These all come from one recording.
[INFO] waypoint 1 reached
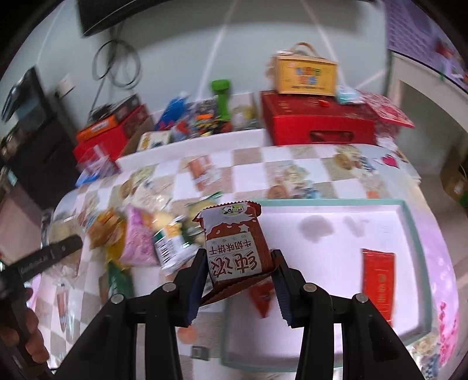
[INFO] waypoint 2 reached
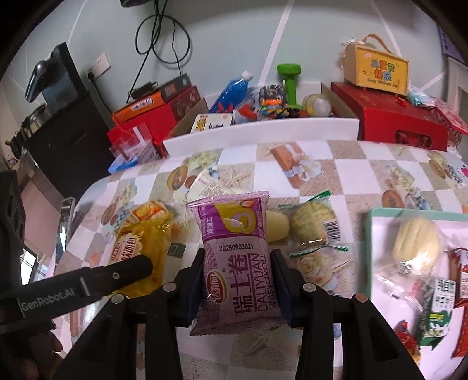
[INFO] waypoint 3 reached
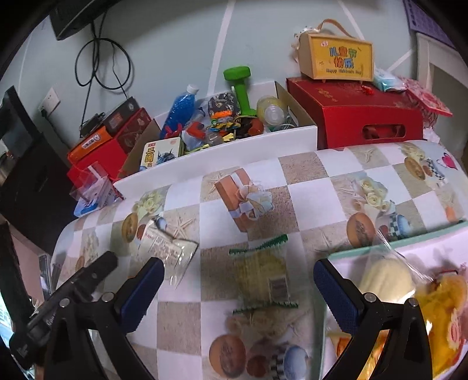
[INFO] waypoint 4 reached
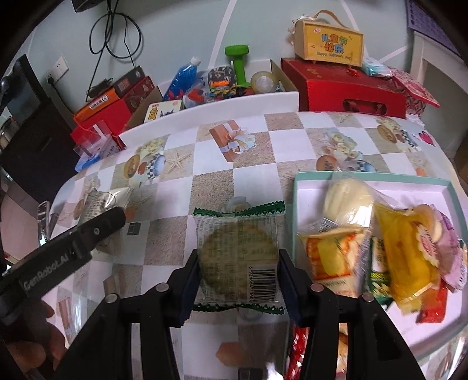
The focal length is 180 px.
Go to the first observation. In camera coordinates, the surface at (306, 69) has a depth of 409mm.
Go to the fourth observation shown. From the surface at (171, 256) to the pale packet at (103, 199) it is 110mm.
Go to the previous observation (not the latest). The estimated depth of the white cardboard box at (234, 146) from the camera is 272mm.
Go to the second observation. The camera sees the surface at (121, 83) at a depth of 495mm.
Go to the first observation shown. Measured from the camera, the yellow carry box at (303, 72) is 419mm away.
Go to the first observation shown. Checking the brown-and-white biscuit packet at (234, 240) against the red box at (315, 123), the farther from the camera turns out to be the red box.
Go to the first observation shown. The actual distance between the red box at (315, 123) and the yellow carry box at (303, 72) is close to 197mm.
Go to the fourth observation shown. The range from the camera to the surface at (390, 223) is 115mm.
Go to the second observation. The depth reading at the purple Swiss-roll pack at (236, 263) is 94mm.
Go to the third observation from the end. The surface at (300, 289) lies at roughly 76mm from the camera.
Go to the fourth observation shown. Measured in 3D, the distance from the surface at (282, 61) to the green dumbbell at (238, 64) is 143mm.
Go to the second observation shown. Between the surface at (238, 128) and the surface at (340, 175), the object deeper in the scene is the surface at (238, 128).
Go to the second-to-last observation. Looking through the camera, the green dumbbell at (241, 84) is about 410mm away.
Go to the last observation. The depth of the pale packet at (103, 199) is 125mm.
